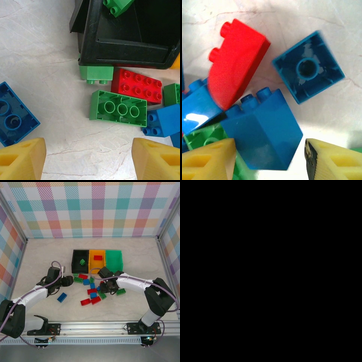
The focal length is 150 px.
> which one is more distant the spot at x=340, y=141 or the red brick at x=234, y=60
The spot at x=340, y=141
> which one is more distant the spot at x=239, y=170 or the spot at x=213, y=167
The spot at x=239, y=170
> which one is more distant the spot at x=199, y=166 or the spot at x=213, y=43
The spot at x=213, y=43
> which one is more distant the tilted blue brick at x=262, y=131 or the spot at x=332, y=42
The spot at x=332, y=42
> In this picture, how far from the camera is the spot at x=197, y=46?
109 mm
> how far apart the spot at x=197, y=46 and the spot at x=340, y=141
135 mm
